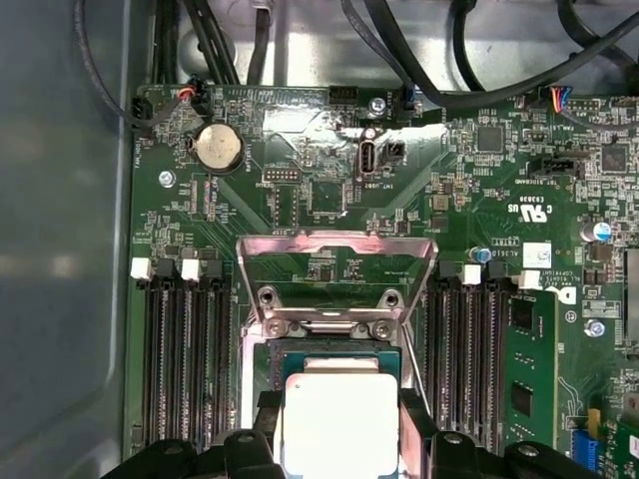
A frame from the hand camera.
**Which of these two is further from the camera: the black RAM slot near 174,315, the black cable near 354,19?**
the black RAM slot

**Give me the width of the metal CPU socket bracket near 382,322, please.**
4.4 centimetres

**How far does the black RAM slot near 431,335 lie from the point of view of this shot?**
17.5 centimetres

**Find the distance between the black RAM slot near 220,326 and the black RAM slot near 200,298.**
1.5 centimetres

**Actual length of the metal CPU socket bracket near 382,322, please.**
8.0 centimetres

